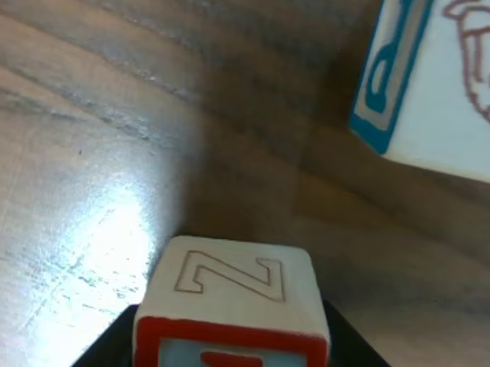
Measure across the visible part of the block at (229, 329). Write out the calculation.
True size ~ 3.0 cm
Edges: (135, 329), (327, 329)
Size in the image = 327 - 135 = 192 px
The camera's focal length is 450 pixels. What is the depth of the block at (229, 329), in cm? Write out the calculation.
Depth = focal length * true size / size in the image = 450 * 3.0 / 192 = 7.0 cm
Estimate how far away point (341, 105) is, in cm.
8.7
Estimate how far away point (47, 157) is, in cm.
9.5
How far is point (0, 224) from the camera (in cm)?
10.1
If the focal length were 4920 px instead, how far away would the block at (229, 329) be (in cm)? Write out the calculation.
Depth = focal length * true size / size in the image = 4920 * 3.0 / 192 = 76.9 cm
